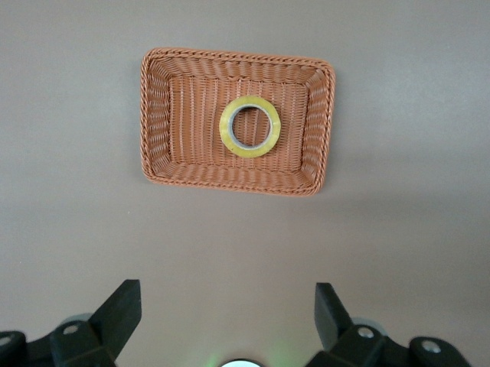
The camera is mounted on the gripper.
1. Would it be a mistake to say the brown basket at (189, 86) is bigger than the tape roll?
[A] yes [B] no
B
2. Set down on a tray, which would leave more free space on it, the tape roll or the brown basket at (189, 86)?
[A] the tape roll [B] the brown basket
A
